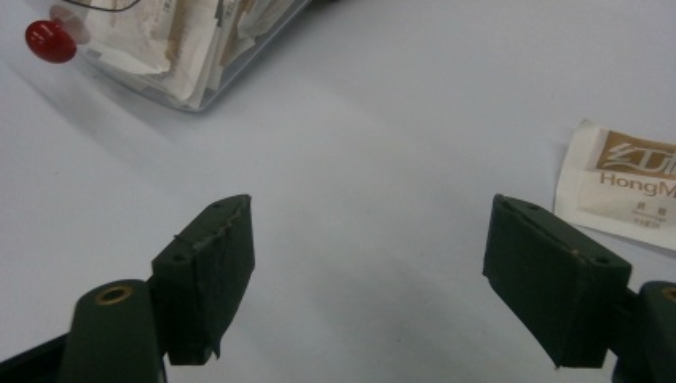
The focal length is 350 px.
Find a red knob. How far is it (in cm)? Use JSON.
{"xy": [50, 42], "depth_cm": 14.8}
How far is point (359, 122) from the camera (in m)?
0.171
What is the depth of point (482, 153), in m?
0.163
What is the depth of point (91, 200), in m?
0.147
